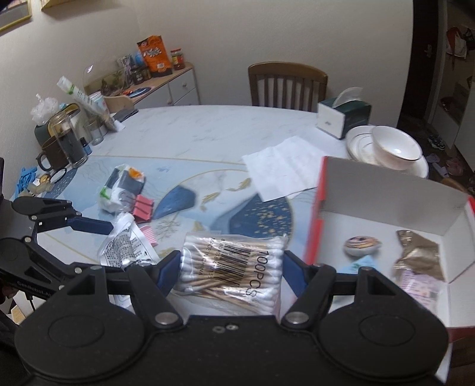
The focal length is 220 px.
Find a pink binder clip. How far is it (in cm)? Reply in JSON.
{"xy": [142, 208], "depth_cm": 38.3}
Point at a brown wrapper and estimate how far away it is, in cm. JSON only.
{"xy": [419, 252], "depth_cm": 22.4}
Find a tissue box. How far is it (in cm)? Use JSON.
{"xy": [341, 117], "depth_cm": 45.2}
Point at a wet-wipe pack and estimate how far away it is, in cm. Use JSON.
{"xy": [123, 187], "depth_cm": 39.4}
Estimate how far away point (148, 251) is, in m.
0.201
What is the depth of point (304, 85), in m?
1.063
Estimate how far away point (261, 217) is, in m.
0.360
